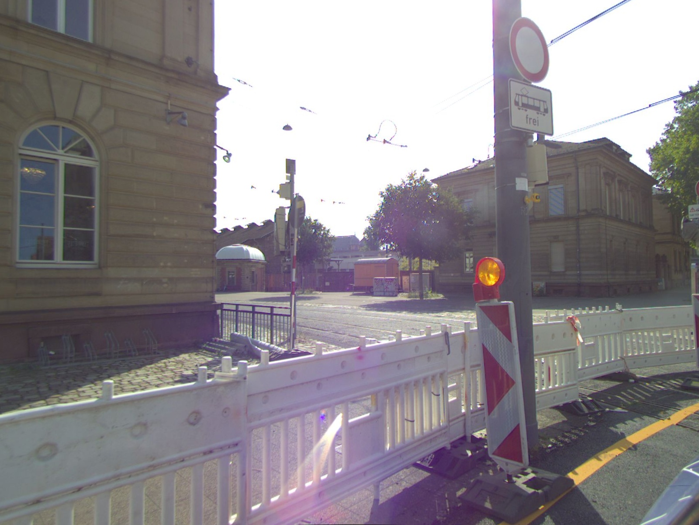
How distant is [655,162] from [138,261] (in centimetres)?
4829

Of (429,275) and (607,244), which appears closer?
(607,244)

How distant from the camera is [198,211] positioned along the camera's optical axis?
396 inches

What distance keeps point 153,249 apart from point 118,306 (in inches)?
52.4

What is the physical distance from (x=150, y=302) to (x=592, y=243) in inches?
1131

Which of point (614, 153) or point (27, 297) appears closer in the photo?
point (27, 297)

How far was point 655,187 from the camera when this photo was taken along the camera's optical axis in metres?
39.6

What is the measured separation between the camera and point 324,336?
12789 mm

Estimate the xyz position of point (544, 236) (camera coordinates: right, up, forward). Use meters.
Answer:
(14.17, 1.81, 31.45)

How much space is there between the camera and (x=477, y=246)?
3535 cm

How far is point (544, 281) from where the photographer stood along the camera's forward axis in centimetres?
3148

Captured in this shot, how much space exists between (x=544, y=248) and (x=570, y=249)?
1.82 m

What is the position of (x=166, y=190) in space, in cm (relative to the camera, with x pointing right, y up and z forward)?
(-405, 153, 959)

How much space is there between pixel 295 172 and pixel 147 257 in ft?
14.4

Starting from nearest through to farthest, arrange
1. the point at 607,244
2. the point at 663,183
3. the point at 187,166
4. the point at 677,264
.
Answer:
the point at 187,166 < the point at 607,244 < the point at 663,183 < the point at 677,264

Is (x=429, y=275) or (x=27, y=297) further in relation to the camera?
(x=429, y=275)

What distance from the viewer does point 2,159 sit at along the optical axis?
25.1 ft

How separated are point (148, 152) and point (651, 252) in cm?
4228

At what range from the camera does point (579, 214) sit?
29.8 m

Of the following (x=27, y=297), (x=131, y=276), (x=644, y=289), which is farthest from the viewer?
(x=644, y=289)

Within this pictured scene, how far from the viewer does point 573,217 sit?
1186 inches

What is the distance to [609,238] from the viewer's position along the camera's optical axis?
29.5 m

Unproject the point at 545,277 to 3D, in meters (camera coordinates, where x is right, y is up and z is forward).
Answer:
(14.22, -1.06, 31.36)
